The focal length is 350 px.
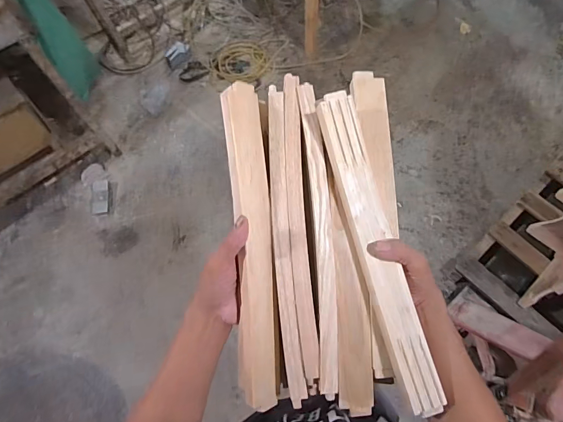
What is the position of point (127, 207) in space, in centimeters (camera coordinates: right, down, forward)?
(-76.4, -1.4, 181.7)

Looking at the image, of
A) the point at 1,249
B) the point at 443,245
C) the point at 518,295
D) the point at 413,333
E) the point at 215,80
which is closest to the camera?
the point at 413,333

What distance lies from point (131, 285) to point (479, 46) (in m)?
2.330

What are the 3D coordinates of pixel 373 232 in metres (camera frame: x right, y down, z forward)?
(0.115, 0.027, 0.436)

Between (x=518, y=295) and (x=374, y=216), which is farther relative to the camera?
(x=518, y=295)

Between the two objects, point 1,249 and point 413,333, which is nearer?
point 413,333

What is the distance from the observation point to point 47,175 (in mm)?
1841

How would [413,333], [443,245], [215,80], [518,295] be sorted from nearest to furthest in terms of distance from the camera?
[413,333] → [518,295] → [443,245] → [215,80]

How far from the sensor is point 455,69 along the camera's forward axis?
81.97 inches

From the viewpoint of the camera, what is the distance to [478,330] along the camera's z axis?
119.6 cm

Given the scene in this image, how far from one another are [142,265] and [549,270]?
170.2 cm

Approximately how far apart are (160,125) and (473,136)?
1727 millimetres

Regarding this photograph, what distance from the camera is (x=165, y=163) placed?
75.09 inches

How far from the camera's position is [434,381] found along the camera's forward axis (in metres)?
0.405

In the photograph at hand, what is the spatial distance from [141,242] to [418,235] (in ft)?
4.283

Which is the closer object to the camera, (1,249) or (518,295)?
(518,295)

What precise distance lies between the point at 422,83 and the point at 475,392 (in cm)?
200.2

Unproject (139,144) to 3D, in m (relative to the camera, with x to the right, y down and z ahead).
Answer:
(-0.763, -0.352, 1.979)

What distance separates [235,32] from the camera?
2296 mm

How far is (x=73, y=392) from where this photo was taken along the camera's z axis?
1.444 meters

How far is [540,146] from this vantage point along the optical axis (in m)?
1.899

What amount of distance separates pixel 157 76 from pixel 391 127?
139.1 centimetres

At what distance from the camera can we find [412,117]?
75.99 inches
